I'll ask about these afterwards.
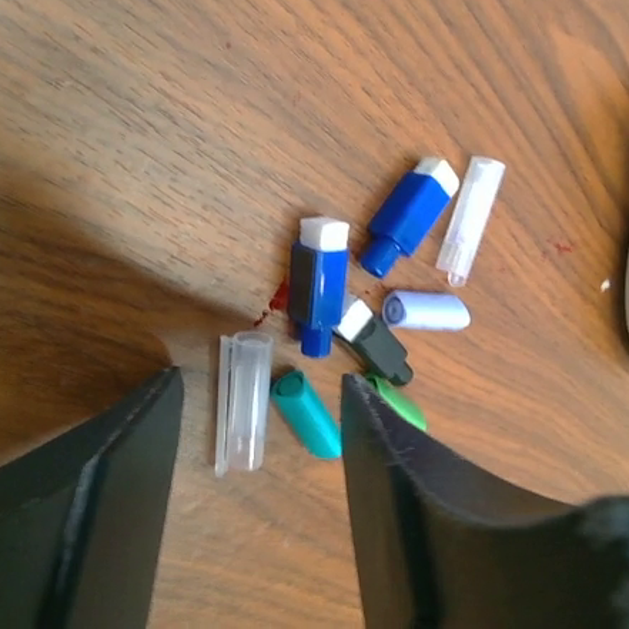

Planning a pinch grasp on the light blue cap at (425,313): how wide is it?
12 mm
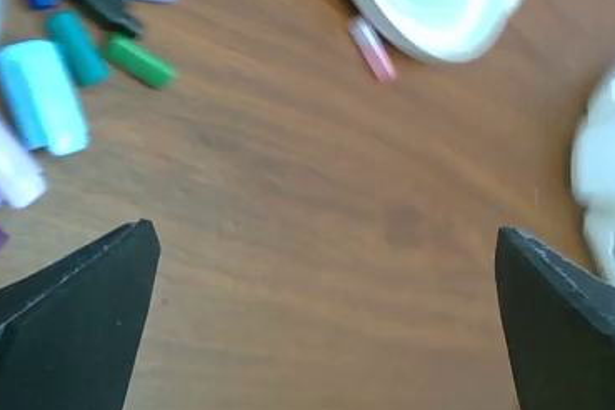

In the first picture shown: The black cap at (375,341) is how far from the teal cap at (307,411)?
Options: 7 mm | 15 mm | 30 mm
30 mm
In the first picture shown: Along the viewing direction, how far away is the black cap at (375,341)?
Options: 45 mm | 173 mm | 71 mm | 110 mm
173 mm
